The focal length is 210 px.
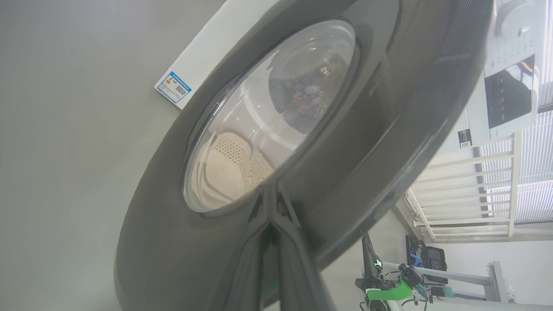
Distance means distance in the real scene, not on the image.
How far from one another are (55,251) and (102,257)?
3.49 inches

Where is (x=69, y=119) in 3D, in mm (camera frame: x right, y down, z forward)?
(-530, -122, 503)

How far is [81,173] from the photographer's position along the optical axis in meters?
0.492

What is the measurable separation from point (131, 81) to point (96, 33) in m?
0.186

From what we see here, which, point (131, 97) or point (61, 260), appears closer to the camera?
point (61, 260)

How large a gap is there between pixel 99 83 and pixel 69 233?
1.368 feet

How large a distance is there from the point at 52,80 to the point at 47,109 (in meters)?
0.085

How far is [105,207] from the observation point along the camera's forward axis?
0.507 m

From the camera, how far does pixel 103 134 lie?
553 millimetres

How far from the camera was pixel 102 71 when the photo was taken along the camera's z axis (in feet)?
1.948

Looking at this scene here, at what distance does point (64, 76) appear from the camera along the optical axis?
1.700ft

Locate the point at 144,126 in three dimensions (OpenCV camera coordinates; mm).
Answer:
(-413, -126, 632)

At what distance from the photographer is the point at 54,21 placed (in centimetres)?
52.7

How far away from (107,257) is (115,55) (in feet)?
1.956

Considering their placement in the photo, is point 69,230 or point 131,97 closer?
point 69,230

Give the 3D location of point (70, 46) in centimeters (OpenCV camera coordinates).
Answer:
(-58.5, -34.0, 54.5)

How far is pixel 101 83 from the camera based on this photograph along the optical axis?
58.4 cm

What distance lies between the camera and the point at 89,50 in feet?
1.905

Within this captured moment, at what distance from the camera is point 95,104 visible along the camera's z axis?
55.8cm

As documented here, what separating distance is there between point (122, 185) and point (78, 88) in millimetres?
289
